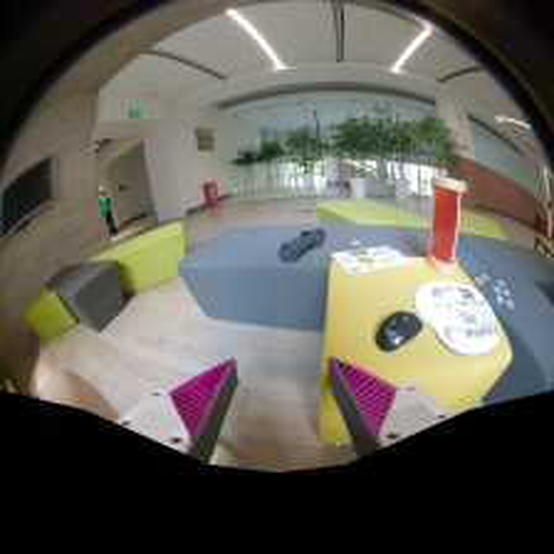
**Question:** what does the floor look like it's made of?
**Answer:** Light wood or wood-look planks

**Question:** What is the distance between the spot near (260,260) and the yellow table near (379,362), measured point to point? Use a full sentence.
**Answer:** Taking depth into account, the spot near (260,260) and the yellow table near (379,362) are 57.0 cm apart.

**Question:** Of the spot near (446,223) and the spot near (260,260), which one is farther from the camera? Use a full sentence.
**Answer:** From the camera's viewpoint, the farther of the spot near (260,260) and the spot near (446,223) is the spot near (260,260).

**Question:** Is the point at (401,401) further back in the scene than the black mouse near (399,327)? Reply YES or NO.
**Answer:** NO

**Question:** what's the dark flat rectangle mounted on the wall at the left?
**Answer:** It looks like a wall-mounted screen.

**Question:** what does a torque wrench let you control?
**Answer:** How tightly a fastener is turned

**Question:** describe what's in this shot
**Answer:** A gripper with magenta pads faces a lounge area with blue-grey, yellow and green padded blocks, a few small items on top, and leafy plants in the background.

